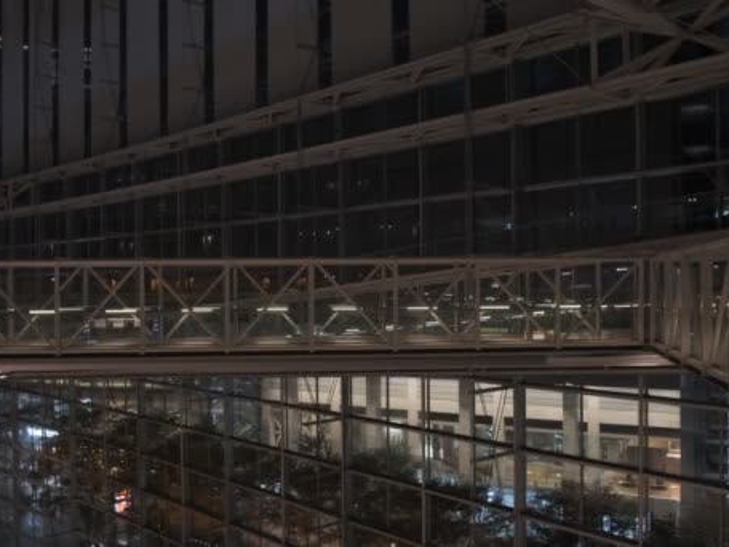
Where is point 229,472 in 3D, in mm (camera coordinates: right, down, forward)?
(-3535, 5206, 21341)

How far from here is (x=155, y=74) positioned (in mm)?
27057

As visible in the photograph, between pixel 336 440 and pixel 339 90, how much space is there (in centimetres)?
853

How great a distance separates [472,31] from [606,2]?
6334 millimetres

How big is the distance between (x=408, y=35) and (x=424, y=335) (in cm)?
922

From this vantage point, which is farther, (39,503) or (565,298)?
(39,503)

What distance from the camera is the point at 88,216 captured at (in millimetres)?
31018

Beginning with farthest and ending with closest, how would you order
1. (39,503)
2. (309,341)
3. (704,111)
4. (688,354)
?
1. (39,503)
2. (704,111)
3. (309,341)
4. (688,354)

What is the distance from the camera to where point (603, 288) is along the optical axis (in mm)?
15914

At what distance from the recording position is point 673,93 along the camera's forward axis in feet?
51.6

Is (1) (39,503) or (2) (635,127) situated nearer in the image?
(2) (635,127)

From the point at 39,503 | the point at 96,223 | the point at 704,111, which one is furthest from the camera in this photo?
the point at 96,223

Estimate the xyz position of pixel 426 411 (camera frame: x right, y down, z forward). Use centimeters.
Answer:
(132, 298, 1767)

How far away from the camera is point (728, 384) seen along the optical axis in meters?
8.38

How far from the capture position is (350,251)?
21.1 metres

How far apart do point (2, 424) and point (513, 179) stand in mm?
21365

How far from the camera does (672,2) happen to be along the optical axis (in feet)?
50.3

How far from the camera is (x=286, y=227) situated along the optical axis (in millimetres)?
22993

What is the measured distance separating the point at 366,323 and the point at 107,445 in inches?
606

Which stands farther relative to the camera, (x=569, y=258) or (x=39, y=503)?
(x=39, y=503)

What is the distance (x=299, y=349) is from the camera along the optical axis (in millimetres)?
12662

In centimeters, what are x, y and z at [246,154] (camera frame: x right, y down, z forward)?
(-349, -354, 2423)

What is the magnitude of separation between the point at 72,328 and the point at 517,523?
357 inches
